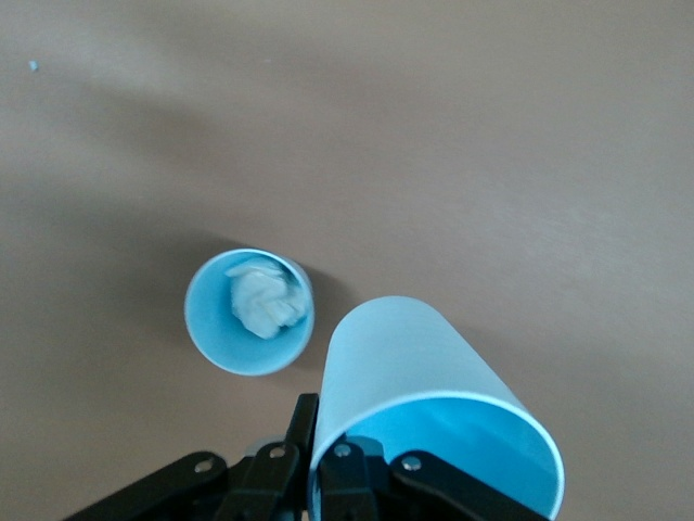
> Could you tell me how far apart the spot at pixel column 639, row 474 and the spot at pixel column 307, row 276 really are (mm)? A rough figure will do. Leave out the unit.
308
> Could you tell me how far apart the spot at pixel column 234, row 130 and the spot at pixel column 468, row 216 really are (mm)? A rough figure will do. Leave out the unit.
191
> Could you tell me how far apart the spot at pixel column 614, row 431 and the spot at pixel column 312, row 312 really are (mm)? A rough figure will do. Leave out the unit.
259
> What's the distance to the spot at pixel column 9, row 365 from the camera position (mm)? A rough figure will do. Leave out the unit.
342
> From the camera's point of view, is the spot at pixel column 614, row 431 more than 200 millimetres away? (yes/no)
yes
